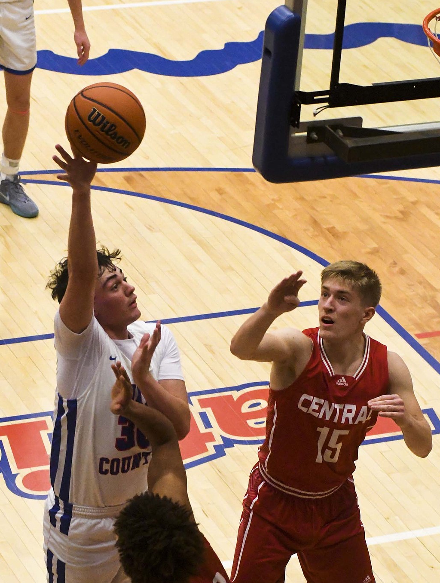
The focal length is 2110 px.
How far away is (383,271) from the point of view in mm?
14304

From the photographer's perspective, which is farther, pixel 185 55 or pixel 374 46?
pixel 185 55

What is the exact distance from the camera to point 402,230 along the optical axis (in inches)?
597

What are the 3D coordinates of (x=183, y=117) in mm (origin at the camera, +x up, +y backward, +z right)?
(1442, -17485, -304)

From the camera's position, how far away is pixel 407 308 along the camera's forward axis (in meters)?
13.8

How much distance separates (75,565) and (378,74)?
2355 mm

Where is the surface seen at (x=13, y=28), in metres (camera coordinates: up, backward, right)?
(1.68, -13.53, -1.32)

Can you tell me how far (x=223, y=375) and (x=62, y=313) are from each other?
533 centimetres

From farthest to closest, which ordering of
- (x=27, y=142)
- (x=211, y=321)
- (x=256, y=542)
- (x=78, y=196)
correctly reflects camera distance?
(x=27, y=142), (x=211, y=321), (x=256, y=542), (x=78, y=196)

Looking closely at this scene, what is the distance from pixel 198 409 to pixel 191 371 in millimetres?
603

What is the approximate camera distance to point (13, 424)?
11.4m

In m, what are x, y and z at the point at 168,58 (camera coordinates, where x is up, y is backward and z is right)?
(2.11, -19.14, -0.47)

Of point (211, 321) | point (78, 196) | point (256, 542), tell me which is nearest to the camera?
point (78, 196)

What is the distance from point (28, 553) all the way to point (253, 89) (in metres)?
9.22

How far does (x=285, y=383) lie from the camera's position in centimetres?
831

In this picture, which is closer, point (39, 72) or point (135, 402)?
point (135, 402)

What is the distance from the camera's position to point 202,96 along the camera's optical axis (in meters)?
18.2

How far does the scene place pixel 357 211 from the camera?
15546mm

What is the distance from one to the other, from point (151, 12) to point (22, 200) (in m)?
6.49

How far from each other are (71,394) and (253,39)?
13.1 m

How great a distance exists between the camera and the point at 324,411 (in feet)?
26.9

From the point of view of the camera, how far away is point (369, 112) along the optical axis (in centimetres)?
825

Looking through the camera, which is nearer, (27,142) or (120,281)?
(120,281)
